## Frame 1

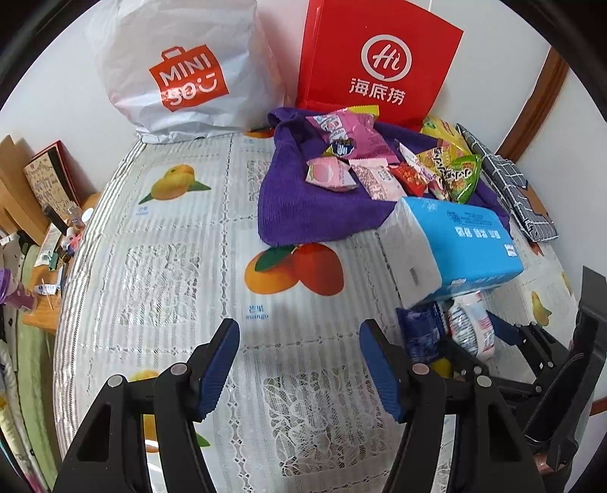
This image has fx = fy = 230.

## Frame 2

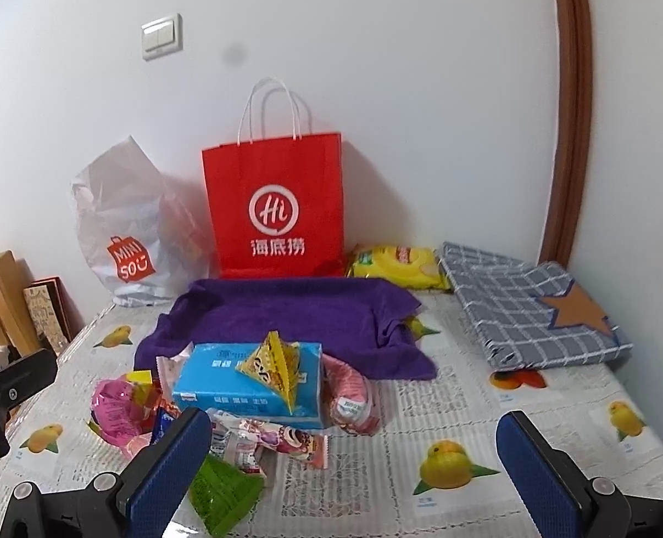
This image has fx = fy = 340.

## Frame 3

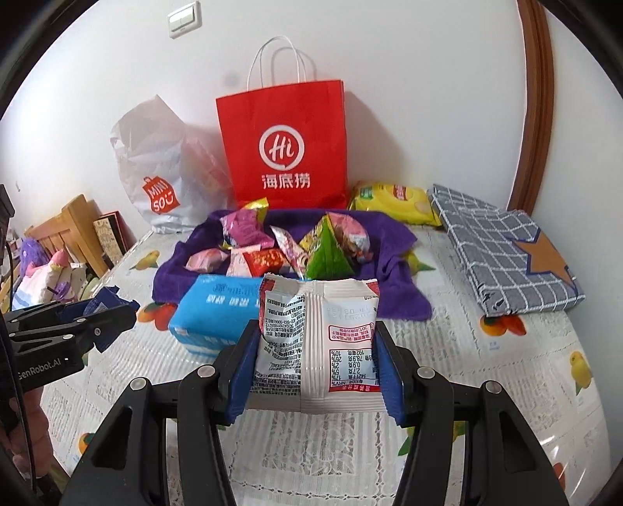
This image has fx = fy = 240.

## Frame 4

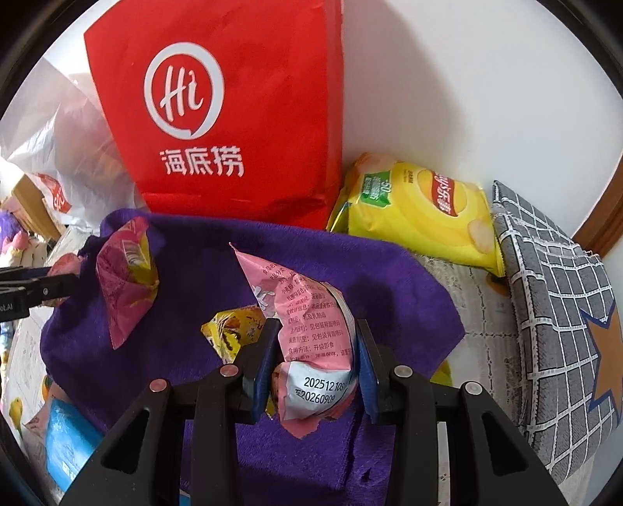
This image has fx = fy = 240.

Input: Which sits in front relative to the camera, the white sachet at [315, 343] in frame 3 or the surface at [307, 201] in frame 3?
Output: white sachet at [315, 343] in frame 3
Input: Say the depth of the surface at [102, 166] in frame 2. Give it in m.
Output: 0.438
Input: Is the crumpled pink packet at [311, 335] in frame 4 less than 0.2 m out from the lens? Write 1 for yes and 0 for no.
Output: 1
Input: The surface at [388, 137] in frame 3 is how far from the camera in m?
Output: 0.442
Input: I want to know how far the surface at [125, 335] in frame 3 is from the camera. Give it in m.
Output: 0.265
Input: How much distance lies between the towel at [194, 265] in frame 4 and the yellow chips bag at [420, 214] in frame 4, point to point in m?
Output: 0.215
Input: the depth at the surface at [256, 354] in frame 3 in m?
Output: 0.099
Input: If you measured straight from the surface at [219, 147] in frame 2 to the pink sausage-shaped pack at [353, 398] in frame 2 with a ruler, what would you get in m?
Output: 0.431
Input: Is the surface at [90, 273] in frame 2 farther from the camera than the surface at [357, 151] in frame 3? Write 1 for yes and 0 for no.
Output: 1
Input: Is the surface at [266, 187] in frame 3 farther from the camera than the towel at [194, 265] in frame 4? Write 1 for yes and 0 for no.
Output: 1
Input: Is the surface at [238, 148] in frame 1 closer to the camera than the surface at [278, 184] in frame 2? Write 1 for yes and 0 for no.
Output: 1
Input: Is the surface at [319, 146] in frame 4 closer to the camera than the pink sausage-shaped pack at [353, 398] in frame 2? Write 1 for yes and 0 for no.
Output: 1
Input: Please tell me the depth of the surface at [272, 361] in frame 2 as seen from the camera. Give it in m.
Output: 0.273
